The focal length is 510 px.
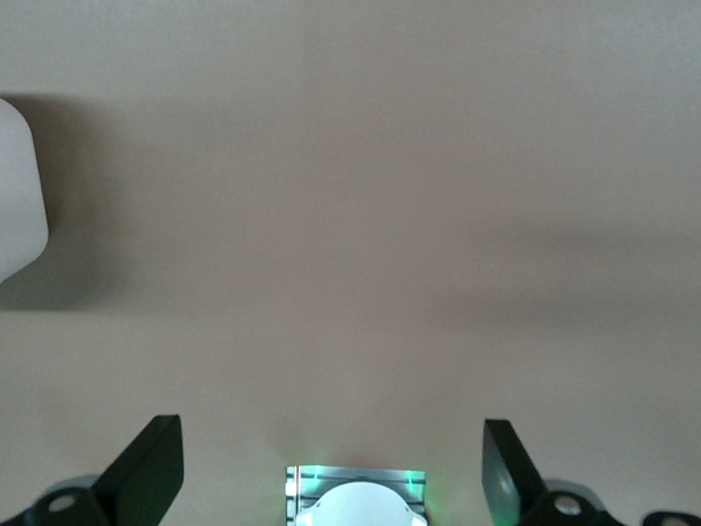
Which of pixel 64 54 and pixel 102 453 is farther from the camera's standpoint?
pixel 102 453

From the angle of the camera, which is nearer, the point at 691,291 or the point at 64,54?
the point at 64,54

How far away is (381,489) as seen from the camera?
0.712 metres

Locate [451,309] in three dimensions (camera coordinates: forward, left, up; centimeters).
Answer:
(64.1, -12.7, -5.9)

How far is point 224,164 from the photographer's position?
0.595 m

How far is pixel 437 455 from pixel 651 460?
11.81 inches

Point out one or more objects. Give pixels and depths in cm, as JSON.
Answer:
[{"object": "box", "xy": [5, 177], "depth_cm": 53.2}]

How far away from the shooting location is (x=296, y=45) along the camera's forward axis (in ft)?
1.797

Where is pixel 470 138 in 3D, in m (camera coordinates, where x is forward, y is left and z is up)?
(0.571, -0.136, 0.142)

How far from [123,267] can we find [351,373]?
0.316m

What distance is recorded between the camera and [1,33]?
0.559 m

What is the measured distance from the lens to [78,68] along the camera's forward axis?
1.861ft

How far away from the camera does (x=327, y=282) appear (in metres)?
0.636

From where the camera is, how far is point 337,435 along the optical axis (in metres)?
0.711

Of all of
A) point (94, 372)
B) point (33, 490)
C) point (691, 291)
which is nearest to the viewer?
point (691, 291)

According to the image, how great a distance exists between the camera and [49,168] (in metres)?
0.606

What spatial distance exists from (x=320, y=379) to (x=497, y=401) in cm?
23.8

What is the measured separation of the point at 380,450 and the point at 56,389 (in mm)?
446
